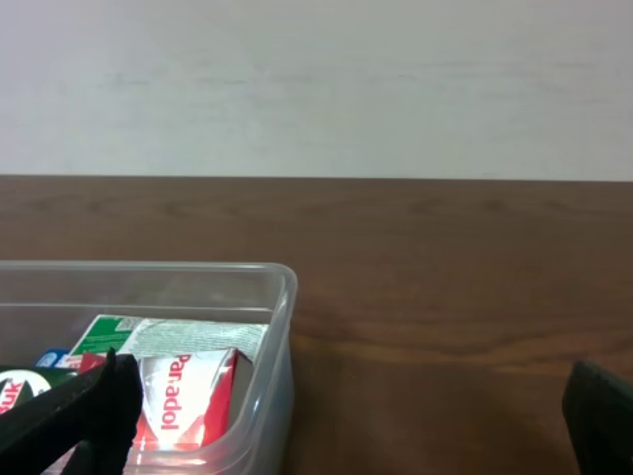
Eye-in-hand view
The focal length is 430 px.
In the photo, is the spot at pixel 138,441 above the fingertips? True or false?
false
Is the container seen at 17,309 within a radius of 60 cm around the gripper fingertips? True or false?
true
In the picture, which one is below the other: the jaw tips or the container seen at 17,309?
the jaw tips
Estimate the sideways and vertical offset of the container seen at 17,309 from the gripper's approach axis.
24.4 cm left, then 10.5 cm down
